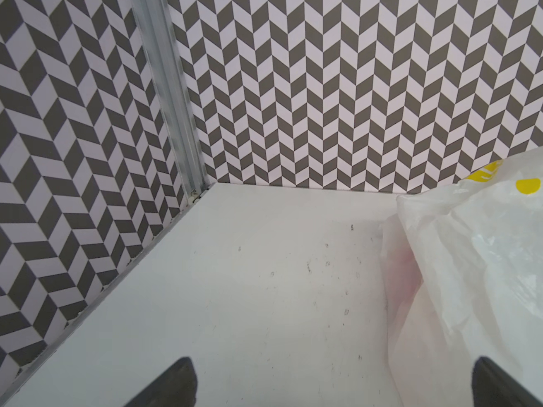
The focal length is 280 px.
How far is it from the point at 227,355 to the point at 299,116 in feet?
1.09

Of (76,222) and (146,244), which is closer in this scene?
(76,222)

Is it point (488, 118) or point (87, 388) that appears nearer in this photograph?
point (87, 388)

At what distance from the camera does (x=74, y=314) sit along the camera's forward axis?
1.164 ft

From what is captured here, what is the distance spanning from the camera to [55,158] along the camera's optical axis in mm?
324

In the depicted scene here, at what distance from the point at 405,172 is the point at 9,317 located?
507 mm

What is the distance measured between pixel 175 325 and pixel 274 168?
291 mm

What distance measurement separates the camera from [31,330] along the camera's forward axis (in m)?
0.32

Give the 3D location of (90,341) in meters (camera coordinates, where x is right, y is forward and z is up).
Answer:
(-0.161, 0.286, -0.119)

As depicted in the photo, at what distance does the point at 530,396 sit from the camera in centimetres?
6.1

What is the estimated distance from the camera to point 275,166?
0.50 metres

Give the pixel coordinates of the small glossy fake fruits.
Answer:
(403,280)

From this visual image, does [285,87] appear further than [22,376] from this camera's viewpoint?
Yes

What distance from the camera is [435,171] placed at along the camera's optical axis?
0.43 m

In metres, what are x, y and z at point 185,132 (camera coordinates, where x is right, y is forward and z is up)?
(-0.130, 0.478, 0.106)

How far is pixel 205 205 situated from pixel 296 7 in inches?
11.92

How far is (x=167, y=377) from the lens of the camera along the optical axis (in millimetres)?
86

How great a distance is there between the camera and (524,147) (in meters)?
0.38
